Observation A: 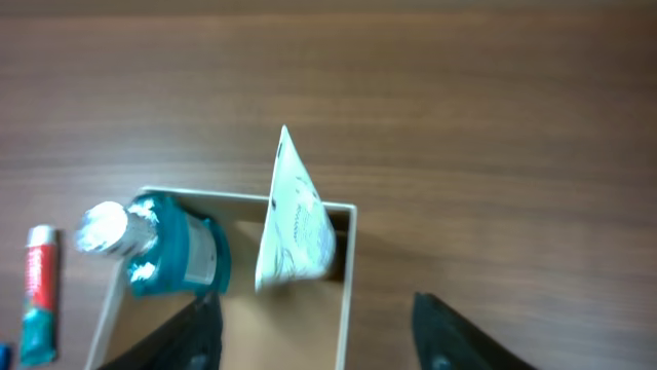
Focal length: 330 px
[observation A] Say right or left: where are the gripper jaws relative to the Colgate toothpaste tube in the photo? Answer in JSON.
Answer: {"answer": "right"}
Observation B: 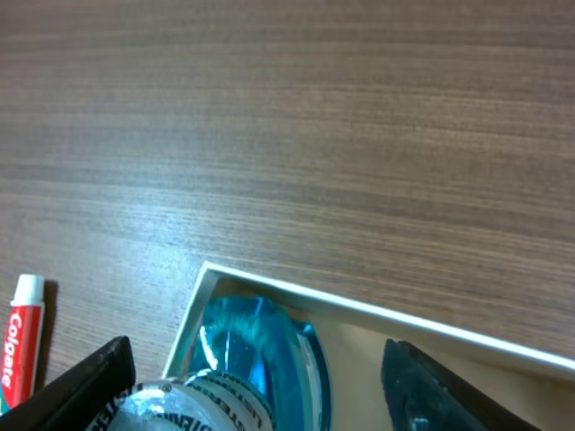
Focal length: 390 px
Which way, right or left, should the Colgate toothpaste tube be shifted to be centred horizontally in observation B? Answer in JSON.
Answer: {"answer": "right"}
